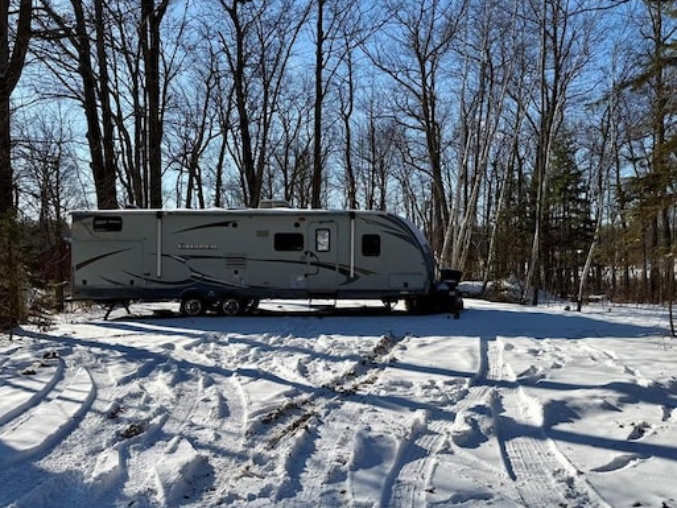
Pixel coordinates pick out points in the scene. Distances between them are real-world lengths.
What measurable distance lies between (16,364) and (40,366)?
0.31m

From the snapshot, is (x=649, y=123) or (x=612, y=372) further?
(x=649, y=123)

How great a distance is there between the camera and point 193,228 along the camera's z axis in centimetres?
1388

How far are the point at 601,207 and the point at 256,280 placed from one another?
500 inches

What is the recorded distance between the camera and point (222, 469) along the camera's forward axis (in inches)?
160

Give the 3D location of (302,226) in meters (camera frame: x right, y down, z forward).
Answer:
(-0.87, -0.67, 14.00)

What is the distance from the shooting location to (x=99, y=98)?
19.2 m

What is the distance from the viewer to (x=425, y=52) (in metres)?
26.6

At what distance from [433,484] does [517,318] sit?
10.1m

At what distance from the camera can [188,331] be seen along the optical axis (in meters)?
11.0

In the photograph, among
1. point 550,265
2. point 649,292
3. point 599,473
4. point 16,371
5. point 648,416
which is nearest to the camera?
point 599,473

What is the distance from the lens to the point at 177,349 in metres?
8.86

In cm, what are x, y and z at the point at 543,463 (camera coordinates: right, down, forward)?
(148, 152, 431)

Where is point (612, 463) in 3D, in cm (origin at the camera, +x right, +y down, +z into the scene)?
(195, 149, 426)

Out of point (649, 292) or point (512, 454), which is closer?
point (512, 454)

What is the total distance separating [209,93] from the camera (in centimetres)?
3247

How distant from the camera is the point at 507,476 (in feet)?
13.3

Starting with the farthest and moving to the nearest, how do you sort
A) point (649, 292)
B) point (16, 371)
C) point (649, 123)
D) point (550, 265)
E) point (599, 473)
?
point (550, 265), point (649, 292), point (649, 123), point (16, 371), point (599, 473)

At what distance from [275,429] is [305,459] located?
764 millimetres

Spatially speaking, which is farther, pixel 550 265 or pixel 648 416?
pixel 550 265

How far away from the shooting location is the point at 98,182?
61.2 feet

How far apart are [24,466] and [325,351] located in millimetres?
5182

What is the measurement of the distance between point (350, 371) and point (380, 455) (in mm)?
2989
